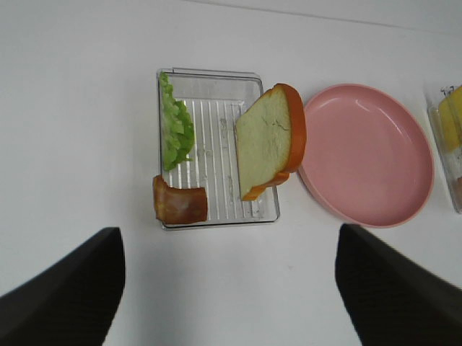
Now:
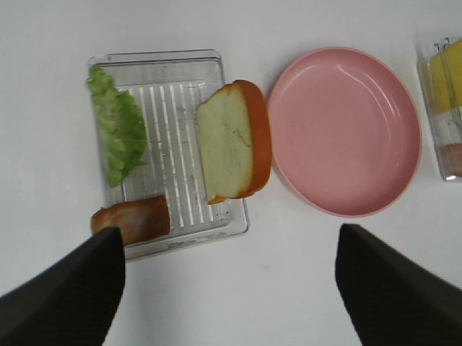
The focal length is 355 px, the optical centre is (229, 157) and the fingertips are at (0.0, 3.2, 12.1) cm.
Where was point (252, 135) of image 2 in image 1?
[290, 121]
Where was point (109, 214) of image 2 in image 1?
[163, 185]
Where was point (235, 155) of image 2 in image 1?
[273, 143]
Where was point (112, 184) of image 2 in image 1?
[166, 166]
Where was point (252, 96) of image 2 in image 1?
[291, 92]
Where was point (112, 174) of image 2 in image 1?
[169, 153]
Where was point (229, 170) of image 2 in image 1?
[267, 158]
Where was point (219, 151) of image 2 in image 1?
[257, 147]
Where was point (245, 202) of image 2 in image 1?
[276, 196]
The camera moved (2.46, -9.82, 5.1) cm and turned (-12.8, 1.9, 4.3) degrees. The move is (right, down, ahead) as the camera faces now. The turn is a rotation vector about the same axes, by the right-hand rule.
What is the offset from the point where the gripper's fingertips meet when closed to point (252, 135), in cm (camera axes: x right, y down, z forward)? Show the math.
In image 1: (290, 121)
Lens distortion: small
With the camera's turn undone = (290, 121) rotated by (12.8, -1.9, -4.3) degrees = (275, 34)
Parallax in y = 34 - 135 = -101 px
Pixels from centre = 34 - 157 = -123 px
Depth = (focal length * move down - pixels from centre * move ahead) / parallax = (355 * (-9.82) - (-123) * 5.1) / (-101) = (-3486.1 - (-627.3)) / (-101) = -2858.8 / (-101) = 28.3 cm
Right of the camera = (x - centre x) * depth / focal length = (252 - 229) * 28.3 / 355 = 1.8 cm
Down from the camera = (y - centre y) * depth / focal length = (135 - 157) * 28.3 / 355 = -1.8 cm
Offset = (right, down, depth) - fingertips = (1.8, -1.8, 28.3) - (0.0, 3.2, 12.1) = (1.8, -5.0, 16.2) cm
Between the fingers? no
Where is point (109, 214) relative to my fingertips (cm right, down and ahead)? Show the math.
In image 1: (163, 185)
Lens distortion: small
With the camera's turn undone = (163, 185) rotated by (12.8, -1.9, -4.3) degrees = (150, 111)
Parallax in y = 111 - 214 = -103 px
Pixels from centre = 111 - 157 = -46 px
Depth = (focal length * move down - pixels from centre * move ahead) / parallax = (355 * (-9.82) - (-46) * 5.1) / (-103) = (-3486.1 - (-234.6)) / (-103) = -3251.5 / (-103) = 31.6 cm
Right of the camera = (x - centre x) * depth / focal length = (109 - 229) * 31.6 / 355 = -10.7 cm
Down from the camera = (y - centre y) * depth / focal length = (214 - 157) * 31.6 / 355 = 5.1 cm
Offset = (right, down, depth) - fingertips = (-10.7, 5.1, 31.6) - (0.0, 3.2, 12.1) = (-10.7, 1.9, 19.5) cm
Between the fingers? no
